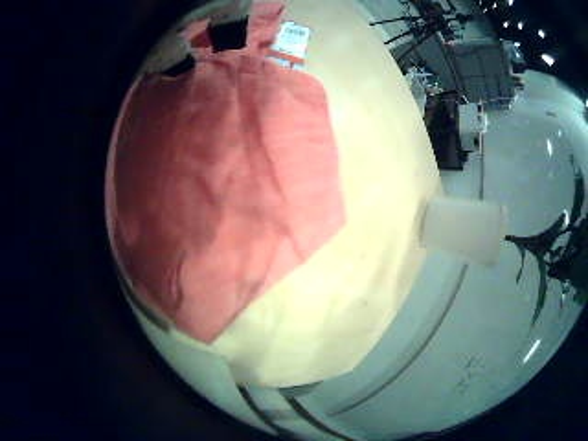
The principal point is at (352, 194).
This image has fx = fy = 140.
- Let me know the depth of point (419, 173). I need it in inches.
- Maybe 11.6 inches.
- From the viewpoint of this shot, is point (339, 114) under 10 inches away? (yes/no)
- Yes.
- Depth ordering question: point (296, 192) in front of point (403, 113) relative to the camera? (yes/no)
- Yes.
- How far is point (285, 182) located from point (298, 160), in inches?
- It's about 0.7 inches.
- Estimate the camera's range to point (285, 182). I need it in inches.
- Its depth is about 3.4 inches.
